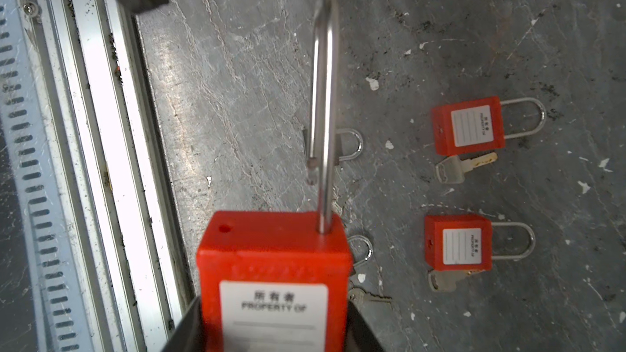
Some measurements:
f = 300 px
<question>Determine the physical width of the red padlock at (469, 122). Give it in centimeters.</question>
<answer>3.8 cm</answer>
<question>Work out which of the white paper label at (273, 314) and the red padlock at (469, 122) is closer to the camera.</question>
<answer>the white paper label</answer>
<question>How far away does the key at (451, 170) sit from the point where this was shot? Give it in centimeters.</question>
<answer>25.5 cm</answer>
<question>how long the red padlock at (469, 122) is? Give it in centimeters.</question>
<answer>9.4 cm</answer>
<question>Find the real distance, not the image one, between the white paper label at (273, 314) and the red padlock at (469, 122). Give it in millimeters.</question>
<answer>230 mm</answer>
